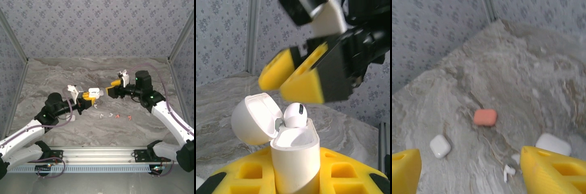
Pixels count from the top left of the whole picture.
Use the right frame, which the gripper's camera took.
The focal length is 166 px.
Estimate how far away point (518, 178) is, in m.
0.319
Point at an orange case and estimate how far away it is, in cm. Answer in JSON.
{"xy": [485, 117], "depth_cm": 41.6}
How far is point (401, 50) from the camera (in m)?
0.688
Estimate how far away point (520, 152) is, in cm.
34.9
